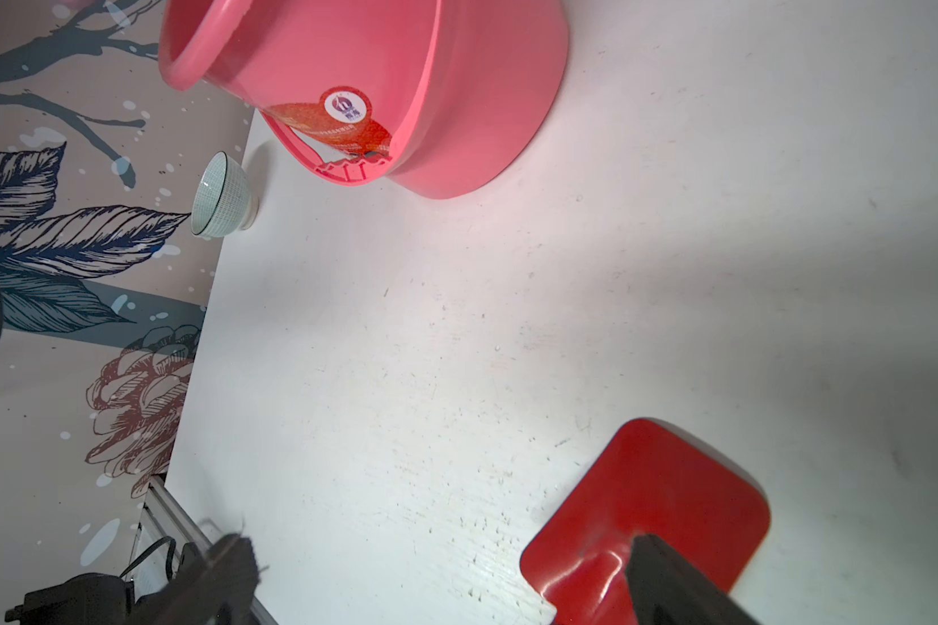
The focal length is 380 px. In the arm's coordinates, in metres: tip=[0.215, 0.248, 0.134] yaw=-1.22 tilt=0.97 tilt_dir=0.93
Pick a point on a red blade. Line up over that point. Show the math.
Red blade: pixel (644, 517)
Where the gripper would land: (589, 513)
Error right in the image ≈ 0.021 m
Error up in the image ≈ 0.000 m
Image right, in the arm's axes = (cos(yaw), sin(yaw)) = (cos(-1.22), sin(-1.22)) = (0.344, -0.939)
Image up, in the arm's axes = (-sin(yaw), cos(yaw)) = (0.939, 0.344)
Move = error right · image right + error up · image up = 0.021 · (0.344, -0.939) + 0.000 · (0.939, 0.344) = (0.007, -0.020) m
Goal = tip + move = (0.215, 0.248) + (0.007, -0.020) = (0.222, 0.228) m
Distance to move = √(0.007² + (-0.020)²) = 0.021 m
Lined up before the move (within 0.02 m)? 0.021 ≥ 0.02, so no
